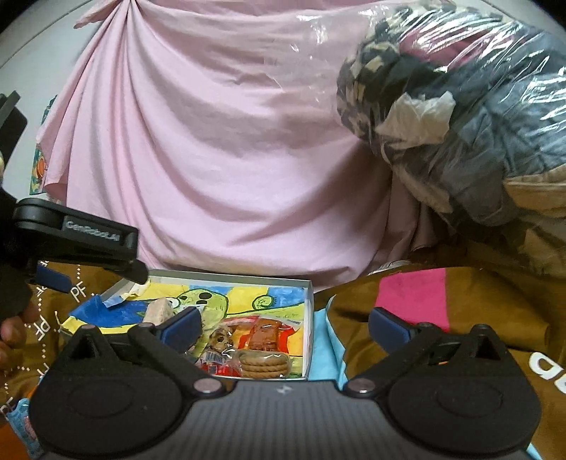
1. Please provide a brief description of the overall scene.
A black gripper with two jaws is positioned in front of a shallow tray with a colourful cartoon-patterned lining, which holds several packaged items. A pink cloth is draped behind the tray, and bulky plastic bags and brown patterned fabric occupy the right side. Part of another black device and some fingers are visible at the left edge.
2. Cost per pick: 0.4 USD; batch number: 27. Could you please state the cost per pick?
0.4 USD per pick
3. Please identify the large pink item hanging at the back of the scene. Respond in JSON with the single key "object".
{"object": "draped cloth"}
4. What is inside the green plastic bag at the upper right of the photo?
The bag is clear and black, not green.
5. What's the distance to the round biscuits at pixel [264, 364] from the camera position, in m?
0.231
